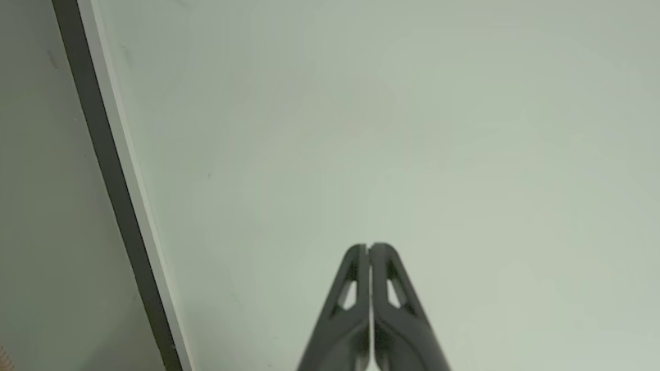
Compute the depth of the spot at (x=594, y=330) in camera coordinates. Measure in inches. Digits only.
30.4
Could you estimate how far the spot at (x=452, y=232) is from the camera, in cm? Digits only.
72.7
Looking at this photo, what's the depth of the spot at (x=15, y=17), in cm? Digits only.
58.6
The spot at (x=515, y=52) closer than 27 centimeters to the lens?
No.
